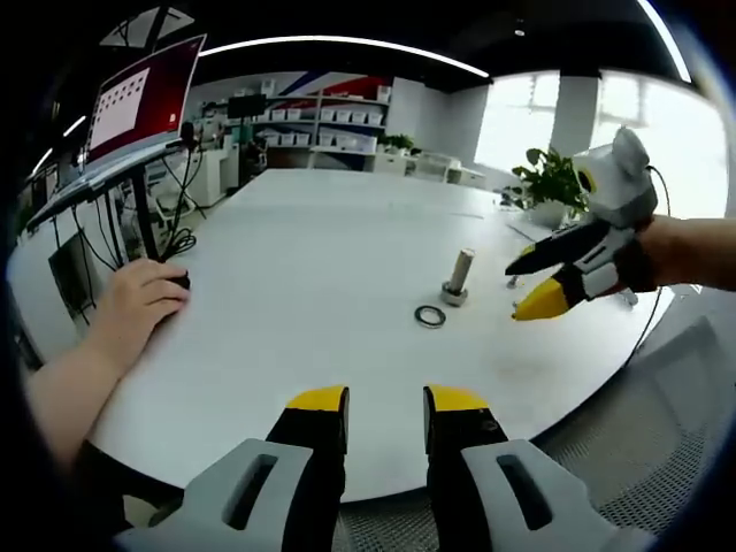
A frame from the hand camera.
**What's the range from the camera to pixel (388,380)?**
It's about 188 mm away.

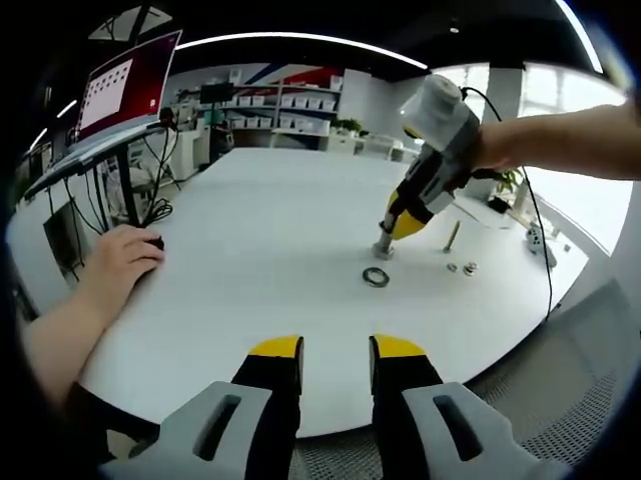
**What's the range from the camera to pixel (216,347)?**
It's about 148 mm away.

